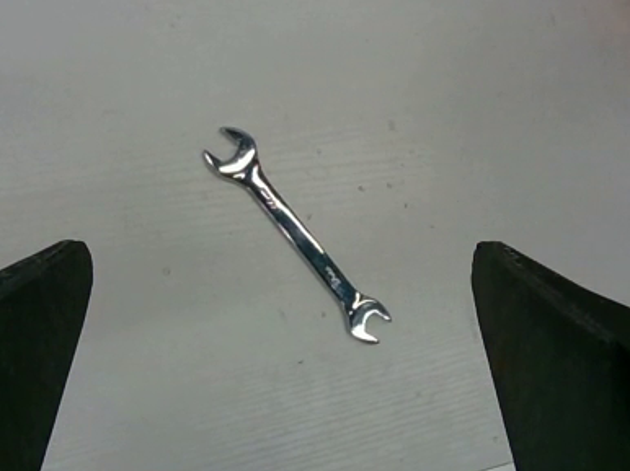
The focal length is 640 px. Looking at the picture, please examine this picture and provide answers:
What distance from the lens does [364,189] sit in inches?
14.82

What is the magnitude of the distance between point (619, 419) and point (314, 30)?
33.4 cm

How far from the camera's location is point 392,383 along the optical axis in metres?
0.368

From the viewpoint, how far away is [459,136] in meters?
0.394

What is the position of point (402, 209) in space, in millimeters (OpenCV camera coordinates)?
(52, -16, 381)

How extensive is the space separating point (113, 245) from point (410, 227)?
0.169m

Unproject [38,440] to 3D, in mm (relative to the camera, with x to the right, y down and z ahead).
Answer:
(-53, 39, 124)

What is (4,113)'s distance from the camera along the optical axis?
1.097ft

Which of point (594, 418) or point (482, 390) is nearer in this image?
point (594, 418)

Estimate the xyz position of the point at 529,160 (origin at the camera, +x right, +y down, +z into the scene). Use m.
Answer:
(0.136, -0.048, 0.404)

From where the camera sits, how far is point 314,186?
1.213 feet

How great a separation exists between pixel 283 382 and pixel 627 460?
11.09 inches

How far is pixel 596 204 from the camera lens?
0.411 meters

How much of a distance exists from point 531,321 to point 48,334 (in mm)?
92

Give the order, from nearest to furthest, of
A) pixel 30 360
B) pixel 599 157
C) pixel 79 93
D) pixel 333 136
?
pixel 30 360, pixel 79 93, pixel 333 136, pixel 599 157

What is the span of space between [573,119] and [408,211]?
133 mm

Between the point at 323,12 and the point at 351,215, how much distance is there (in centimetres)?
12.7

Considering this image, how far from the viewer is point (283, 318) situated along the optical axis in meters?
0.357

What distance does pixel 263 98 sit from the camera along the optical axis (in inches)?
14.50

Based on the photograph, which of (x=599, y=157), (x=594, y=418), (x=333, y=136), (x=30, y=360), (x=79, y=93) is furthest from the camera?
(x=599, y=157)

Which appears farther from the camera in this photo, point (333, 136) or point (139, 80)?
point (333, 136)

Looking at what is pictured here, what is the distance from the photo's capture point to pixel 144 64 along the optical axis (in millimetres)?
354
